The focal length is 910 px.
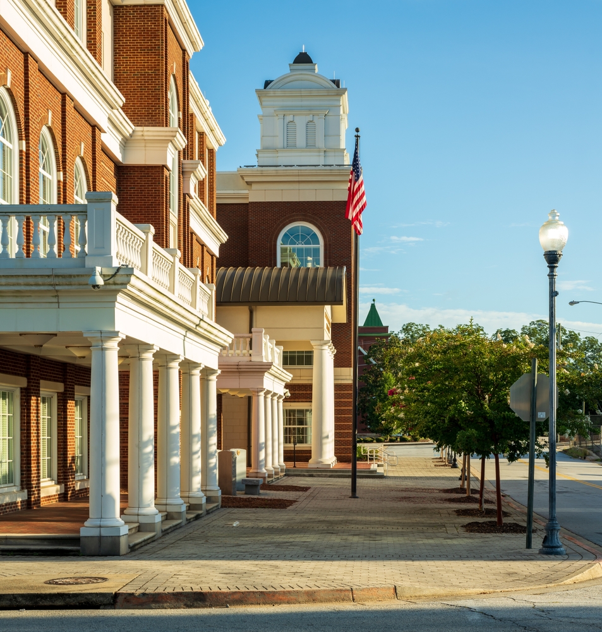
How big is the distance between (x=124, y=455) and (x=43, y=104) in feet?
35.6

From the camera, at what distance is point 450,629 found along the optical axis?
28.9 feet

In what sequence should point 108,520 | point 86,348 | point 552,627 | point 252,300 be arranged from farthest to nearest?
point 252,300
point 86,348
point 108,520
point 552,627

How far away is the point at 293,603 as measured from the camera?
10414 mm

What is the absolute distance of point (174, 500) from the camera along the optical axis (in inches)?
704

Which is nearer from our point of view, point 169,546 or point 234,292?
point 169,546

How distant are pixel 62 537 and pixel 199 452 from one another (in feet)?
21.3

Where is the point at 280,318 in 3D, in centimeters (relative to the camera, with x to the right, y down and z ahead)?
(-87, 10, 3950)

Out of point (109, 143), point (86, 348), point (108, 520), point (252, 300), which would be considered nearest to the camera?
point (108, 520)

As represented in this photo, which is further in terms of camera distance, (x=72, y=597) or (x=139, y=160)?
(x=139, y=160)

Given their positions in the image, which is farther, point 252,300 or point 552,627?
point 252,300

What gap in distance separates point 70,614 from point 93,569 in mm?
2320

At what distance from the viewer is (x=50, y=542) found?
551 inches

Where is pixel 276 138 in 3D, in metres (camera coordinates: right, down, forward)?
(-1.39, -10.30, 52.91)

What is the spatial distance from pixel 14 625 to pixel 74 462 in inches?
531

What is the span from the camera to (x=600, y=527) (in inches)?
778

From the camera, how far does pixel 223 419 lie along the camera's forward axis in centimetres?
4241

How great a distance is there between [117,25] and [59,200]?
7.30m

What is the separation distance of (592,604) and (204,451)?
43.6ft

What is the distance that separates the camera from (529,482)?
1467 cm

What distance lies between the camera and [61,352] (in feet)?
60.4

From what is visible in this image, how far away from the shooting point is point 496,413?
18.4m

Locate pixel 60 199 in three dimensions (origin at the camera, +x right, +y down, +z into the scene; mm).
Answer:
(-4842, -2351, 18422)
